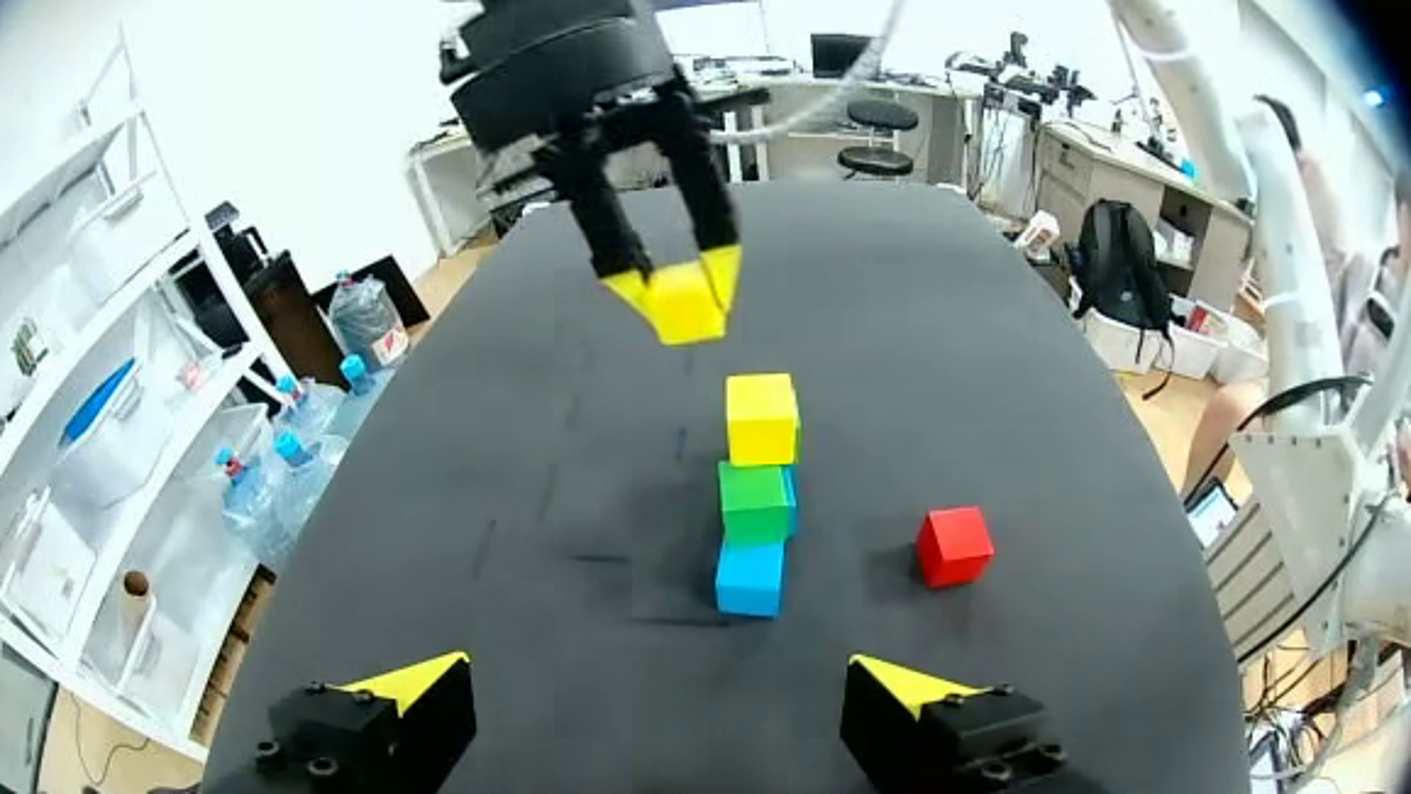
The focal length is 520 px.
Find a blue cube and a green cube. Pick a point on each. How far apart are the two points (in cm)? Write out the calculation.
Blue cube: at (748, 585), depth ≈ 23.2 cm
Green cube: at (755, 494), depth ≈ 22.7 cm
Gap across the image ≈ 4.2 cm
Depth gap = 23.2 − 22.7 = 0.5 cm
Distance = √(gap across the image² + depth gap²) = √(4.2² + 0.5²) = 4.2 cm
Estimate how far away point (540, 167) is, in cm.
19.5
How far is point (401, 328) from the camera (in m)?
1.925
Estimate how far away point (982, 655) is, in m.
0.210
